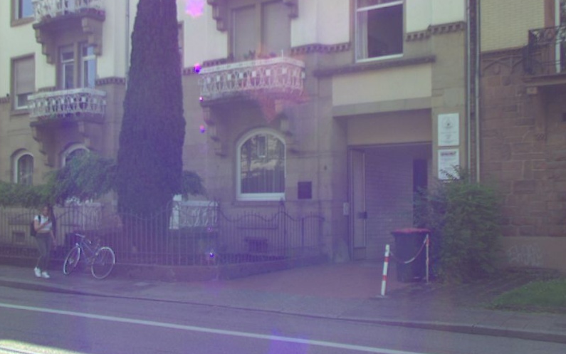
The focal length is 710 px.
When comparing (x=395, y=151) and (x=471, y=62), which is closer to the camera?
(x=471, y=62)

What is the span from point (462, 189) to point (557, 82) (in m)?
2.94

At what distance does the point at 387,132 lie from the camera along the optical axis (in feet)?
63.9

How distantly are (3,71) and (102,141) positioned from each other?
6869 mm

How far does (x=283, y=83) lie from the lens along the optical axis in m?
20.4

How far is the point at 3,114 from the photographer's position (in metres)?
27.3

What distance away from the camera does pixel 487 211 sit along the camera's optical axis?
15.6 meters

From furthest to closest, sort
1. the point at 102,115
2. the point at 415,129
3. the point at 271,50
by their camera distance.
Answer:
1. the point at 102,115
2. the point at 271,50
3. the point at 415,129

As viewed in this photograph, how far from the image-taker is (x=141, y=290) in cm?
1396

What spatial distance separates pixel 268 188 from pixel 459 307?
1004 cm

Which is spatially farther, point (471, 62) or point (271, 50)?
point (271, 50)

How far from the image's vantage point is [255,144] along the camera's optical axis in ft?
70.0

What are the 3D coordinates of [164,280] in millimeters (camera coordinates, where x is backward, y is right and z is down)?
(-14610, -2476, 2093)

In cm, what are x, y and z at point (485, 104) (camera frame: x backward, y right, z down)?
(-1756, 474, -167)

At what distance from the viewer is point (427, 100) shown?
1804 cm

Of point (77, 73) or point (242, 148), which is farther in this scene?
point (77, 73)

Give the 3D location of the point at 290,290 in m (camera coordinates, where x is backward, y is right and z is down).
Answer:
(-13.69, 0.11, 2.12)

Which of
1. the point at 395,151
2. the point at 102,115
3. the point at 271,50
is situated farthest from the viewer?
the point at 102,115

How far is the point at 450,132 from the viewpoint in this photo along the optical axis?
17.7m

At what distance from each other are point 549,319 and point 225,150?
12.1m

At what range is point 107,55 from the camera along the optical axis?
2384 centimetres

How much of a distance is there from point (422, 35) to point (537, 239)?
18.3ft

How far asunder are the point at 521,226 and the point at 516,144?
1854mm
